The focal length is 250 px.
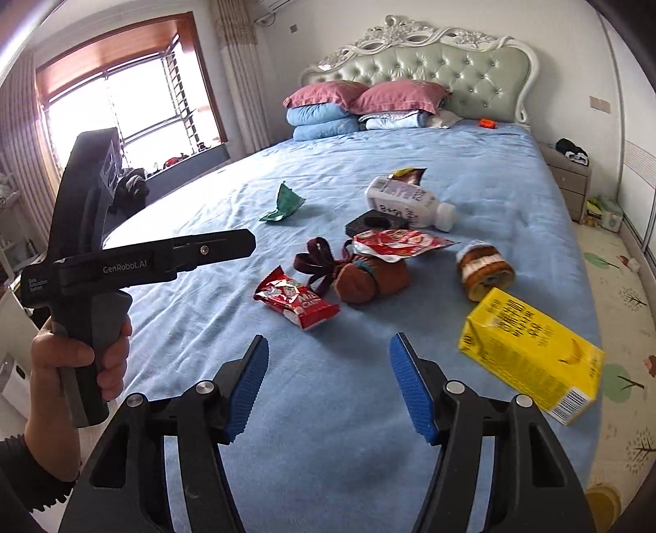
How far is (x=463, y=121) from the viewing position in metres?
1.263

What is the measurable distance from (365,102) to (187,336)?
1697mm

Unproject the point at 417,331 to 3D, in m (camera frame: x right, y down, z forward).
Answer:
(0.077, 0.047, 0.201)

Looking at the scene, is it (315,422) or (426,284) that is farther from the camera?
(426,284)

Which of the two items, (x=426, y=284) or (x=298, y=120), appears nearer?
(x=426, y=284)

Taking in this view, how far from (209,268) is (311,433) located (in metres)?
0.315

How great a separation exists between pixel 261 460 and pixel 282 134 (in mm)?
2684

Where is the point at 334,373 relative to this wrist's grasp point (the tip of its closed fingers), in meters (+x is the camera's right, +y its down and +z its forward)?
(0.005, 0.039, 0.056)

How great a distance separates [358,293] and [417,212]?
169 millimetres

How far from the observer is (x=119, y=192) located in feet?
4.409

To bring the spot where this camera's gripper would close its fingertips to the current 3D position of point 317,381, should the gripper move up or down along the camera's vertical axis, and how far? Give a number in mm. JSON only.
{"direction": "down", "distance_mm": 45}

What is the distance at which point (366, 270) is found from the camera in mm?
230

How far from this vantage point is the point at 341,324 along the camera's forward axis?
22.4 cm

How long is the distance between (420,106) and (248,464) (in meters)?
1.637

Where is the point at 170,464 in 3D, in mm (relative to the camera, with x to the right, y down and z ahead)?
(-127, 154, 132)

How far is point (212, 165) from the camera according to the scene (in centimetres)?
196.8

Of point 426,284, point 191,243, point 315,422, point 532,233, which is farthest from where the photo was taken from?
point 532,233

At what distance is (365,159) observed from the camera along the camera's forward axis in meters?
0.741

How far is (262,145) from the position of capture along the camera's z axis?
2125 mm

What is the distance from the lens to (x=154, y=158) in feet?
6.741

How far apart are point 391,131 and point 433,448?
151.3 cm

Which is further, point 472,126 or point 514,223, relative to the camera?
point 472,126

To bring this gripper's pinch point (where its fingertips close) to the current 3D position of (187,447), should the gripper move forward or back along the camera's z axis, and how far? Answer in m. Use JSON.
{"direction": "back", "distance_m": 0.082}

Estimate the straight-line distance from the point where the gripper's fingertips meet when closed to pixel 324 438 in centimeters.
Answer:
7.3

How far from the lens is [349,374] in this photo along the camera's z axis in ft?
0.598

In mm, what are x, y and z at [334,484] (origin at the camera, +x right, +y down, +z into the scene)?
(5, 128, 116)

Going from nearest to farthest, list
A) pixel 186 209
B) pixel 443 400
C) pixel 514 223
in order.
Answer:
pixel 443 400 < pixel 514 223 < pixel 186 209
